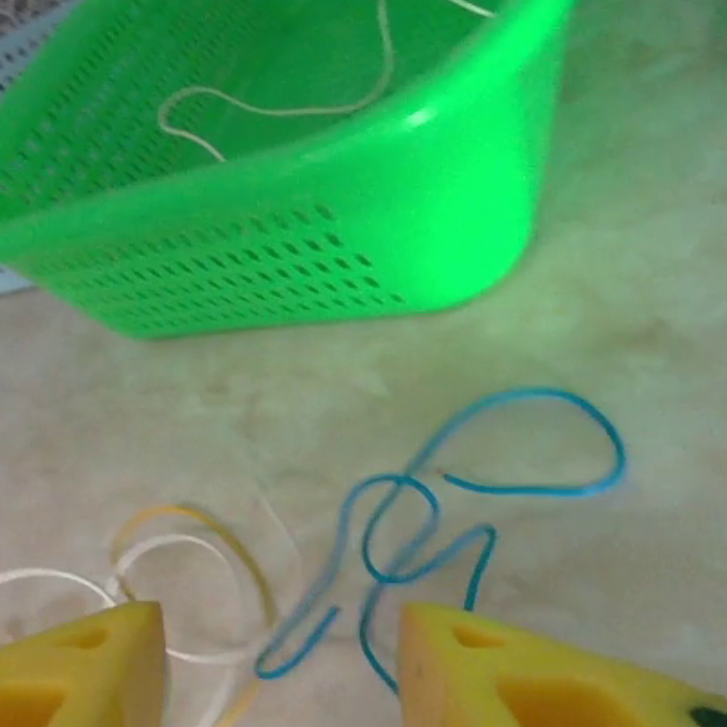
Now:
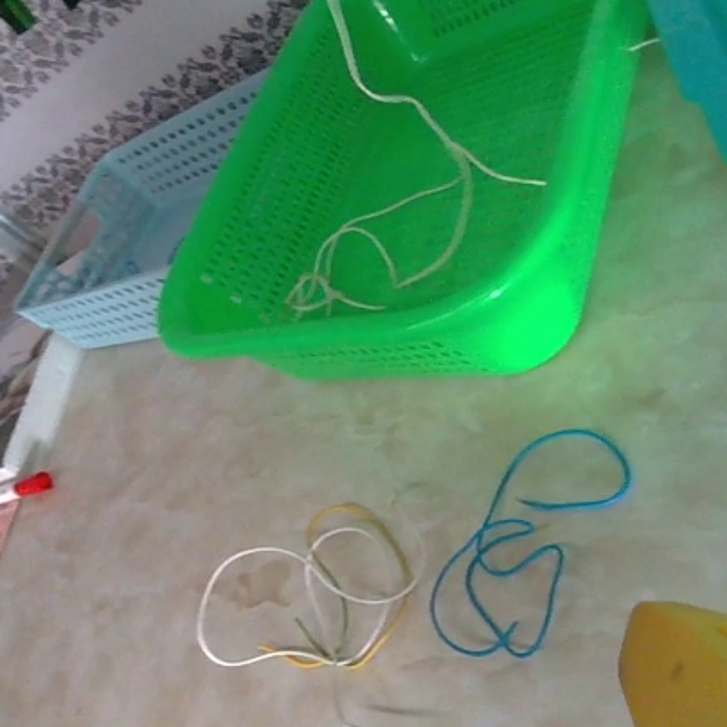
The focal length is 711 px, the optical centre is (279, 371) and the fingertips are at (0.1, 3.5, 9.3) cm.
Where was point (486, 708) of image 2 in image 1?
out of view
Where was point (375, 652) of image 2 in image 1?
out of view
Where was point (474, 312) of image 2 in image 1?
[384, 144]
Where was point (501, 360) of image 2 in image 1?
[418, 285]
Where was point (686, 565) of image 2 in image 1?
out of view
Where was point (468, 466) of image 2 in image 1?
[368, 445]
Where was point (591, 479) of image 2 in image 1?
[561, 453]
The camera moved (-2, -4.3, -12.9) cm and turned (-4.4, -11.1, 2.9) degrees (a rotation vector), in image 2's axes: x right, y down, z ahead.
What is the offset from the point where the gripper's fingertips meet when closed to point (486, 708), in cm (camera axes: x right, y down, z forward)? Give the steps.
In image 1: out of view, so can't triangulate
Depth ~ 28.0 cm
Right of the camera ~ 8.3 cm
Down from the camera ~ 13.4 cm
Offset = (right, down, depth) - fingertips = (8.3, 13.4, 28.0) - (0.1, 3.5, 9.3) = (8.2, 9.9, 18.7) cm
Between the fingers? no
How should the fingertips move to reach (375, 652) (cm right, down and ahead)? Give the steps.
In image 1: out of view, so can't triangulate
Depth ~ 32.6 cm
Right of the camera = (x - centre x) * depth / focal length = (375 - 279) * 32.6 / 711 = 4.4 cm
Down from the camera = (y - centre y) * depth / focal length = (652 - 371) * 32.6 / 711 = 12.9 cm
Offset = (right, down, depth) - fingertips = (4.4, 12.9, 32.6) - (0.1, 3.5, 9.3) = (4.3, 9.4, 23.3) cm
Between the fingers? no
